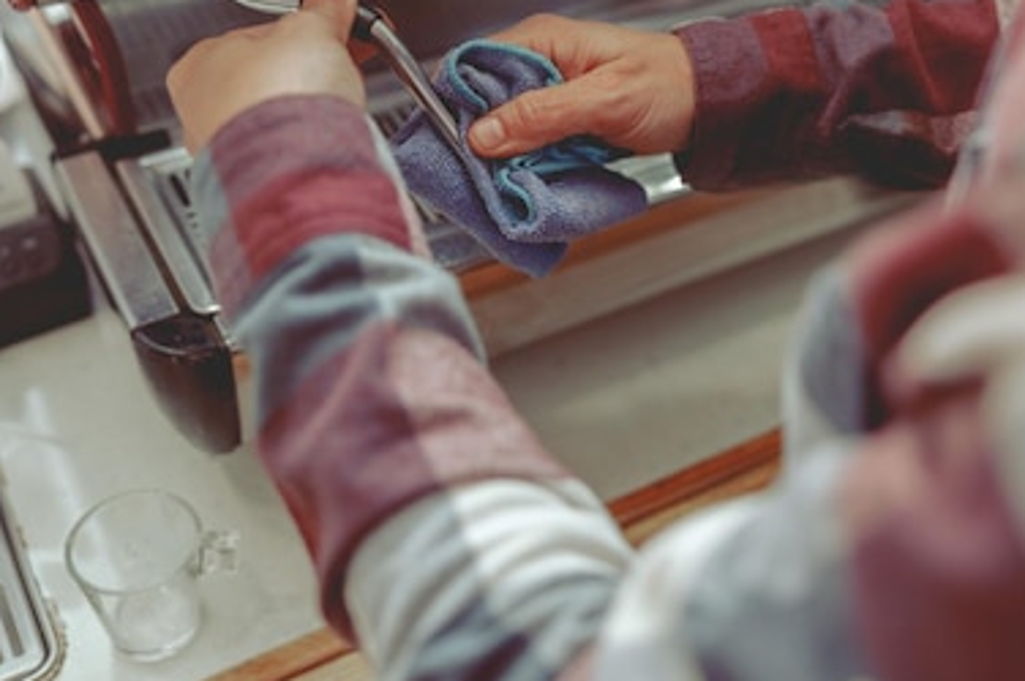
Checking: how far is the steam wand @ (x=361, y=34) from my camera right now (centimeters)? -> Approximately 117.7cm.
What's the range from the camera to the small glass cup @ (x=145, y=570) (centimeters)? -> Approximately 116.2cm.
